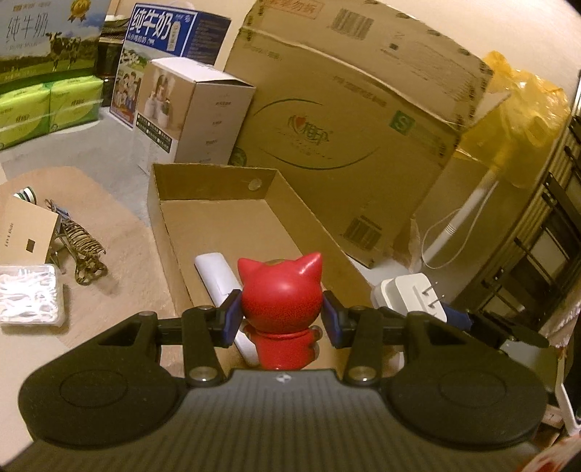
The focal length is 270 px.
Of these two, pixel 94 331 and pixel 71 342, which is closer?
pixel 71 342

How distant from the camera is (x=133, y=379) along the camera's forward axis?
5.1 centimetres

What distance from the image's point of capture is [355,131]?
14.44 inches

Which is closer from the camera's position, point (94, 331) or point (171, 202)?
point (94, 331)

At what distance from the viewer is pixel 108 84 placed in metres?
0.479

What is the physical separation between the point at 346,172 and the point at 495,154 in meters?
0.605

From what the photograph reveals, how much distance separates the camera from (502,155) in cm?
60.1

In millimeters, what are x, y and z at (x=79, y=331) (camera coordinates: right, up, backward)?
(-195, -97, -191)

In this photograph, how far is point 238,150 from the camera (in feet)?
1.534

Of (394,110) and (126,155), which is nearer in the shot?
(394,110)

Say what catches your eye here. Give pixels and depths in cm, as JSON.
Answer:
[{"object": "wooden skeleton model", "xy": [81, 247], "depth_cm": 20.7}, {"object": "white carton", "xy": [192, 116], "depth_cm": 32.9}, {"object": "red cat figurine", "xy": [281, 308], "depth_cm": 12.7}, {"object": "shallow cardboard tray", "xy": [214, 179], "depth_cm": 39.5}]

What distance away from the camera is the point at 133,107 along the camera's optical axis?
47.0 cm

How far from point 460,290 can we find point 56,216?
3.607ft

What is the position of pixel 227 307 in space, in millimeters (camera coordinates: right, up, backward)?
(-25, -35, -117)

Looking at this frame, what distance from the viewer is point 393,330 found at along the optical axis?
9.4 cm

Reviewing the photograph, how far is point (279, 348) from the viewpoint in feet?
0.426

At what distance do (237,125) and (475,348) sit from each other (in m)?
0.441

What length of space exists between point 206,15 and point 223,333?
48.1 cm
